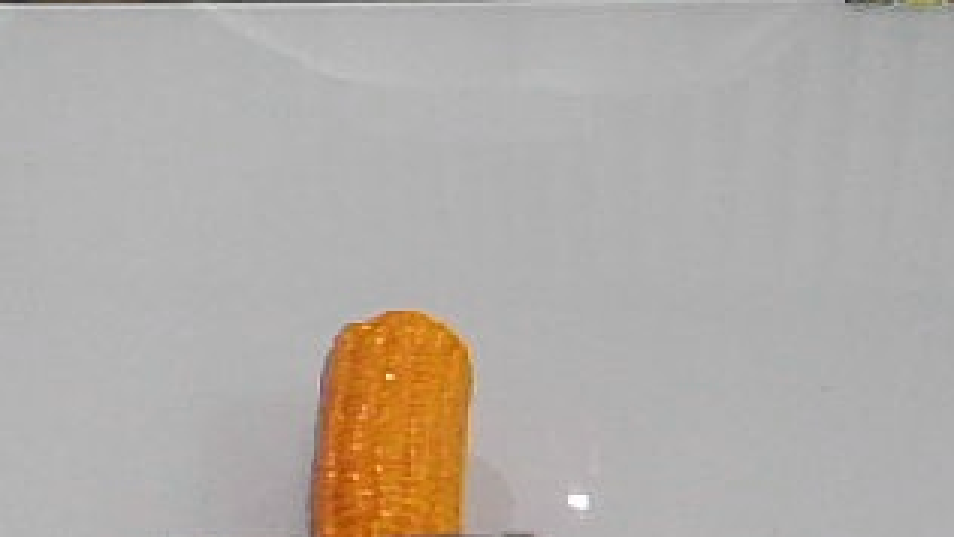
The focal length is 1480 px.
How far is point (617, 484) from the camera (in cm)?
44.5
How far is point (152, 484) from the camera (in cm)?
45.5
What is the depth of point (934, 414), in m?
0.47
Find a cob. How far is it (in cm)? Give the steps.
Pixel: (390, 438)
Opposite edges: (312, 469), (466, 478)
Apparent size = sqrt((466 - 312)^2 + (478 - 469)^2) = 154 px
True size: about 4.1 cm
Distance from the camera = focal length * true size / apparent size = 1480 * 4.1 / 154 = 39.4 cm
